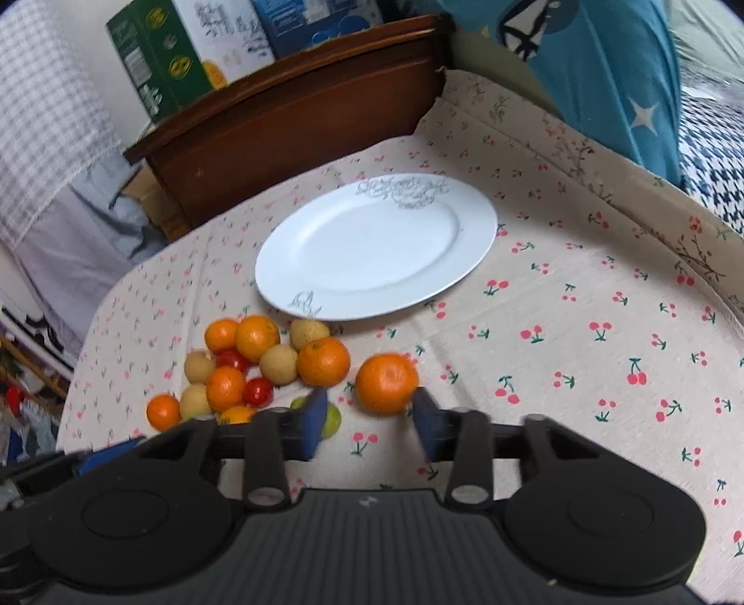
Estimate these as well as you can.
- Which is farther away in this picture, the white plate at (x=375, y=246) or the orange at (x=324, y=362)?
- The white plate
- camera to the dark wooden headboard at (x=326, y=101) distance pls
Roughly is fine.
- About 15 in
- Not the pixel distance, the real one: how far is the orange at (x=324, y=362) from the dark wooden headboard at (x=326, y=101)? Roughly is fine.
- About 14 in
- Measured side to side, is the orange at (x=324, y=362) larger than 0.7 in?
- Yes
